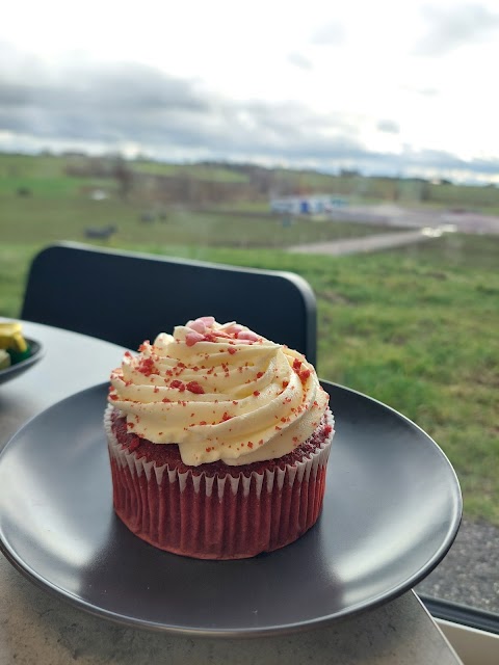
**Question:** Say the depth of the white frosting swirl.
a. 31 centimetres
b. 18 centimetres
**Answer:** a

**Question:** Give me the depth of the spot at pixel (224,446).
a. 30 centimetres
b. 15 centimetres
**Answer:** a

**Question:** Guess how far the red velvet cupcake at (217,442) is from the lens.
a. 76 centimetres
b. 30 centimetres
c. 48 centimetres
**Answer:** b

**Question:** So how far is the white frosting swirl at (219,394) from the pleated cupcake wrapper at (215,503)?
a. 4 centimetres
b. 6 centimetres
**Answer:** a

**Question:** How far from the camera would you say the pleated cupcake wrapper at (215,503) is?
a. 21 centimetres
b. 66 centimetres
c. 30 centimetres
d. 45 centimetres
**Answer:** c

